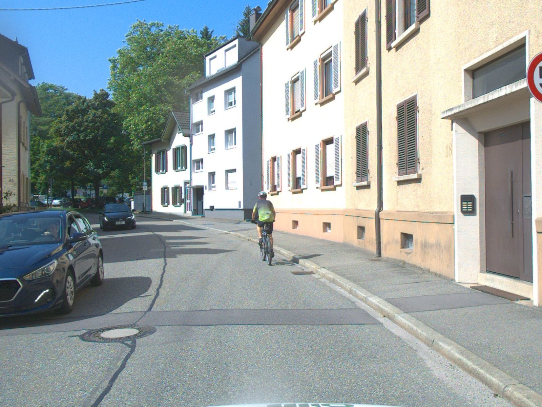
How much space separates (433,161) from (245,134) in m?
28.7

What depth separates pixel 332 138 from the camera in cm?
1855

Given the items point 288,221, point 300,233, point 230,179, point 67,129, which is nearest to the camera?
point 300,233

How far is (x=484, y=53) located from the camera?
833cm

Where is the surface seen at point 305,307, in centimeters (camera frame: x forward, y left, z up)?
(803, -50, -146)

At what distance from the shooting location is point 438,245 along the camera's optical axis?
9.93m

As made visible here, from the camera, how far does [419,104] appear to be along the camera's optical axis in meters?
10.9

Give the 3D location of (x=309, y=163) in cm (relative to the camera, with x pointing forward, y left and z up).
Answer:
(2046, -145, 142)

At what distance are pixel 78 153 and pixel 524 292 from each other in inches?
2604

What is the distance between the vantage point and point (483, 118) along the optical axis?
8661 mm

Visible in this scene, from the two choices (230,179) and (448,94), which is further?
(230,179)

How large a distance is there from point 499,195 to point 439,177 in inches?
62.0

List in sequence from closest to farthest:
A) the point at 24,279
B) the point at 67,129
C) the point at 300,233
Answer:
the point at 24,279, the point at 300,233, the point at 67,129

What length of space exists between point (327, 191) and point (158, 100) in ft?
152

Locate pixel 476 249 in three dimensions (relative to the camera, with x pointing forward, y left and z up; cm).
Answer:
(900, -341, -73)

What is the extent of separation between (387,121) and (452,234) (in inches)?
169

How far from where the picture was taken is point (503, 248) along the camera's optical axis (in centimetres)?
857

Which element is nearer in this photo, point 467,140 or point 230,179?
point 467,140

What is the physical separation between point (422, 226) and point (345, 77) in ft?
24.9

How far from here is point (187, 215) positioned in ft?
151

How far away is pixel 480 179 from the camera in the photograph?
29.5 ft

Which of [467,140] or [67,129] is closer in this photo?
[467,140]

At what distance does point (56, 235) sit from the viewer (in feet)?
30.9
